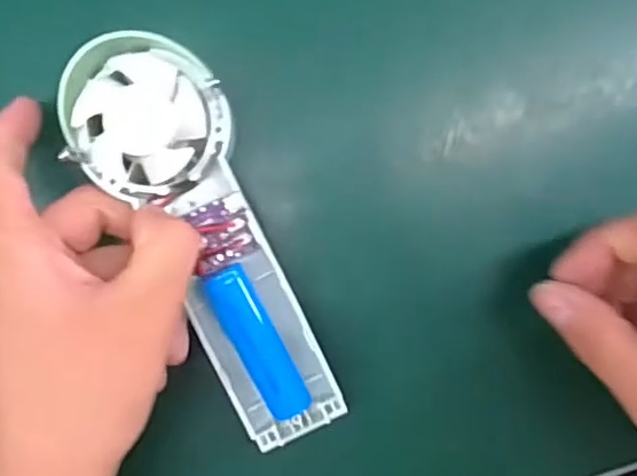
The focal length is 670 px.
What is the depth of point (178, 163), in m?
0.26
